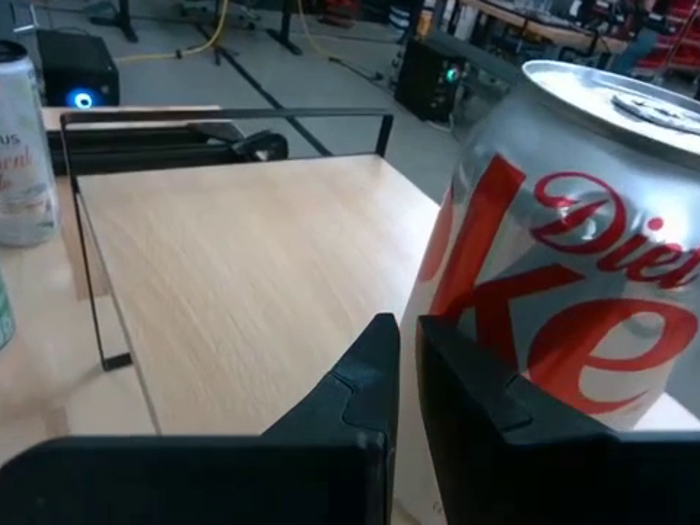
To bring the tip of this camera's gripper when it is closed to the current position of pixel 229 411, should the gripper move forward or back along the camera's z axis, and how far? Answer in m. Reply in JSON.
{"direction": "forward", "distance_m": 0.052}

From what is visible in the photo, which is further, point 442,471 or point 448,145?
point 448,145

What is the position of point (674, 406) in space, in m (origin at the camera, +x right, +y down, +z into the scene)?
(0.142, 0.063, 0.199)

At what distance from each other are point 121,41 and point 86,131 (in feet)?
11.715

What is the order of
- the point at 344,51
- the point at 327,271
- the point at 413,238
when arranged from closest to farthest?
the point at 327,271 < the point at 413,238 < the point at 344,51

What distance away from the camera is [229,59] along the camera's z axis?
3663 mm

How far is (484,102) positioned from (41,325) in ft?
12.374

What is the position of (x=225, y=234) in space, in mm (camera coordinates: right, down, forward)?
(-62, -14, 241)

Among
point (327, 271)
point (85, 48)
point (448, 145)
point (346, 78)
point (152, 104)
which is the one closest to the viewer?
point (327, 271)

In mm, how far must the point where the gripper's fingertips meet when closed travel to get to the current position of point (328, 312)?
104

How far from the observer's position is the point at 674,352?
9.9cm

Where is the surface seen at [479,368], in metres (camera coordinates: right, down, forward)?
(0.021, 0.017, 0.077)

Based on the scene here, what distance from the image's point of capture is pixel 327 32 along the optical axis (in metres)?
4.745

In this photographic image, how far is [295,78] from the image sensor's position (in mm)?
3643

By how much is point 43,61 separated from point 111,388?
1820mm

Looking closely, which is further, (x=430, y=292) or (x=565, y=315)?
(x=430, y=292)

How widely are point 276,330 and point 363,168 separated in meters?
0.172

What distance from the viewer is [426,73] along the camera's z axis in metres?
3.278

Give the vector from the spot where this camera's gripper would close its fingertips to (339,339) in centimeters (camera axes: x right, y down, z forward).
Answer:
(-2.1, 1.3, 8.8)

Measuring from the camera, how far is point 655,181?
85 mm

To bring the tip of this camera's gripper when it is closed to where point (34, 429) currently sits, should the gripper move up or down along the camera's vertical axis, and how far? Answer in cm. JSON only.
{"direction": "down", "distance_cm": 8.3}

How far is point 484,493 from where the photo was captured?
63 mm

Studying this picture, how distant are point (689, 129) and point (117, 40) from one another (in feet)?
13.598

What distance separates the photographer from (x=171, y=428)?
15.3 cm

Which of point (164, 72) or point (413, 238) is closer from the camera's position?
point (413, 238)

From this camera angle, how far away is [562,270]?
3.58 inches

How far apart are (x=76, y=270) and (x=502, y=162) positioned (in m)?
0.410
